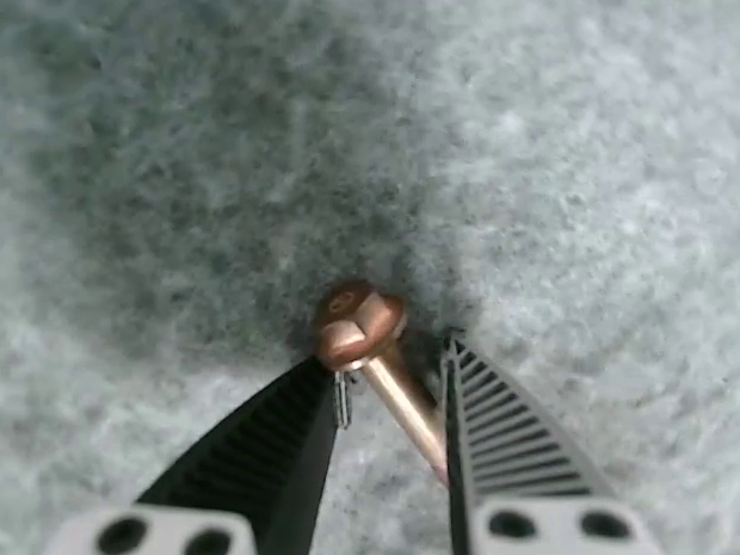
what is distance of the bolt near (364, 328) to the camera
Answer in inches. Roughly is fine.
4 in
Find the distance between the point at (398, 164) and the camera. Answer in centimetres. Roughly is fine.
11 cm
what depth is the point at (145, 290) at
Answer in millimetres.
105 mm
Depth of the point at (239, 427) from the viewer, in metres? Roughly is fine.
0.10 m
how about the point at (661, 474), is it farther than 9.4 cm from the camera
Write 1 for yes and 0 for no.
1
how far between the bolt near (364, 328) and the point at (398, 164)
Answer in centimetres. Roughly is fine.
3 cm
